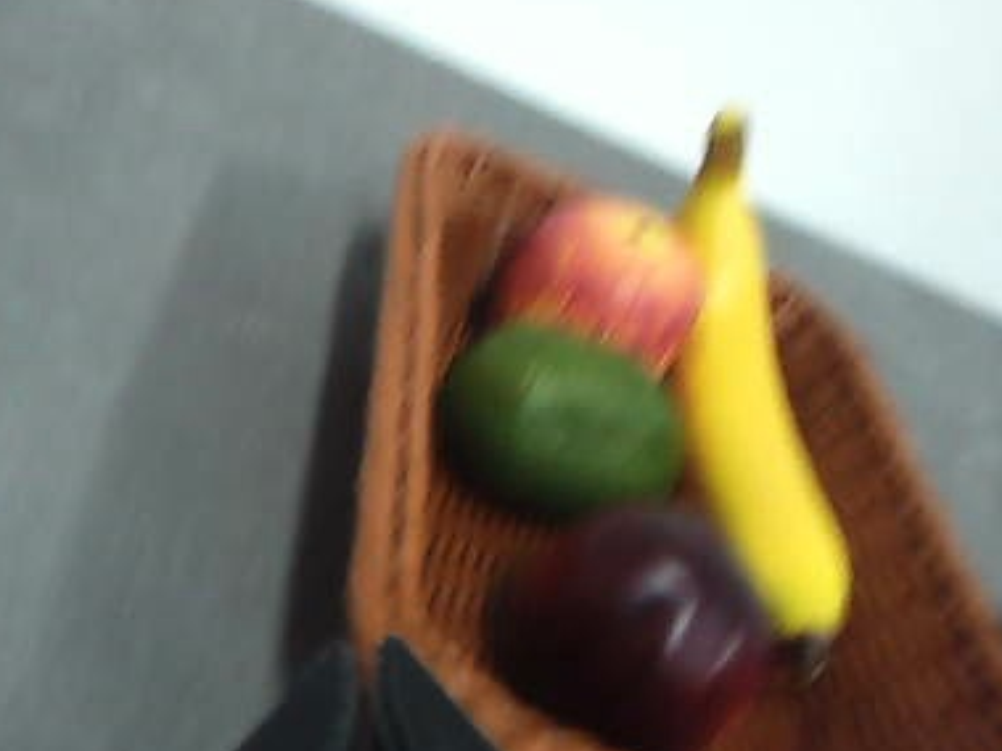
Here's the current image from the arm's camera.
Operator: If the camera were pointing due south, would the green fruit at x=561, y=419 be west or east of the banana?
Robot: east
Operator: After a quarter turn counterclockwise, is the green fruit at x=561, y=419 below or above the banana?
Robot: below
